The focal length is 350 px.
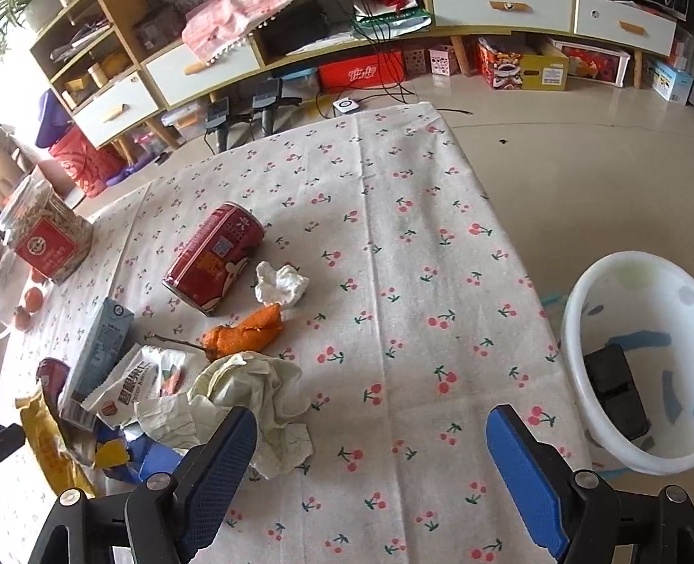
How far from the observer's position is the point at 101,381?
9.45 inches

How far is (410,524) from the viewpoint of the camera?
0.16 m

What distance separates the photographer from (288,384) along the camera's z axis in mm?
199

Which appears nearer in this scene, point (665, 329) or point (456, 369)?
point (456, 369)

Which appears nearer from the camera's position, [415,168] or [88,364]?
[88,364]

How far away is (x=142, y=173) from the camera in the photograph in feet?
3.92

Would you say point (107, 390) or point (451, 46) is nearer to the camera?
point (107, 390)

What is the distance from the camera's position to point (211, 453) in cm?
8.1

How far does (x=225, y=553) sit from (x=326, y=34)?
1.25 metres

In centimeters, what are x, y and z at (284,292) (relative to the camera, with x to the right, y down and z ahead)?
(-4.6, 0.7, 25.4)

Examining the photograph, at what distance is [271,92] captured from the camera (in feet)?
3.23

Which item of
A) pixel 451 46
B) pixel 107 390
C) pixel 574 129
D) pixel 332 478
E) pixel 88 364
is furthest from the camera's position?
pixel 451 46

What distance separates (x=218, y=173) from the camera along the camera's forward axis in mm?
392

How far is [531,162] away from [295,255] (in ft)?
2.31

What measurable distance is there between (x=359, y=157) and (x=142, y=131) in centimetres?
128.0

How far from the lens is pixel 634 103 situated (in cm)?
81.2

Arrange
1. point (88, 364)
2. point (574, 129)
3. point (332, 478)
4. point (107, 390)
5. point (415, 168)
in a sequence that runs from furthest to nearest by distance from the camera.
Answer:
1. point (574, 129)
2. point (415, 168)
3. point (88, 364)
4. point (107, 390)
5. point (332, 478)

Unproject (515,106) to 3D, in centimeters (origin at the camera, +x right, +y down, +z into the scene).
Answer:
(48.9, -54.4, 86.1)

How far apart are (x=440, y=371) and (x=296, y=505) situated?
125mm

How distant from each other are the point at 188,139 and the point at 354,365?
1.32 m

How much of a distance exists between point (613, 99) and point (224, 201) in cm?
129.5

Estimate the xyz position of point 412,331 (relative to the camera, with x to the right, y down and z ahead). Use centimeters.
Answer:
(4.3, 3.3, 22.4)

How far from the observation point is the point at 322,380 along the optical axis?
223 mm
